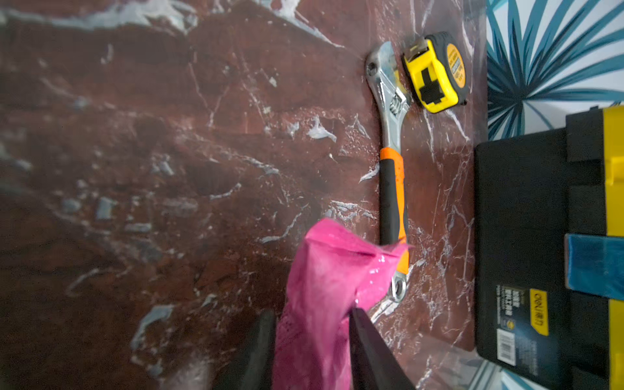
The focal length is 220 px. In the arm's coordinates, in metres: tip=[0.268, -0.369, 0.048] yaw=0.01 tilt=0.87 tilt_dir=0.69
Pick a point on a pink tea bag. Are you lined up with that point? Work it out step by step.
Pink tea bag: at (343, 270)
Where the gripper would land if lowered vertically: (311, 317)
Offset right in the picture ≈ 0.003 m
Offset up in the picture ≈ 0.022 m
Picture right, in the arm's axes = (cos(yaw), sin(yaw)) = (cos(0.01), sin(0.01)) = (1.000, 0.010)
Picture up, in the arm's axes = (-sin(yaw), cos(yaw)) = (-0.010, 1.000)
Move = offset right × picture right + offset up × picture up = 0.003 × (1.000, 0.010) + 0.022 × (-0.010, 1.000) = (0.003, 0.022) m
Goal = tip + move = (0.268, -0.369) + (0.003, 0.022) = (0.271, -0.347) m
Length of the move = √(0.003² + 0.022²) = 0.022 m
Lined up (within 0.02 m)? 0.022 ≥ 0.02, so no
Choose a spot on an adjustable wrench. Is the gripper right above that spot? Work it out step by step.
Adjustable wrench: at (393, 98)
Where the gripper would land if lowered vertically: (311, 317)
Offset right in the picture ≈ 0.110 m
Offset up in the picture ≈ 0.128 m
Picture right, in the arm's axes = (cos(yaw), sin(yaw)) = (cos(0.01), sin(0.01)) = (1.000, 0.010)
Picture up, in the arm's axes = (-sin(yaw), cos(yaw)) = (-0.010, 1.000)
Move = offset right × picture right + offset up × picture up = 0.110 × (1.000, 0.010) + 0.128 × (-0.010, 1.000) = (0.109, 0.129) m
Goal = tip + move = (0.268, -0.369) + (0.109, 0.129) = (0.377, -0.240) m
Length of the move = √(0.109² + 0.129²) = 0.169 m
Lined up (within 0.02 m)? 0.169 ≥ 0.02, so no
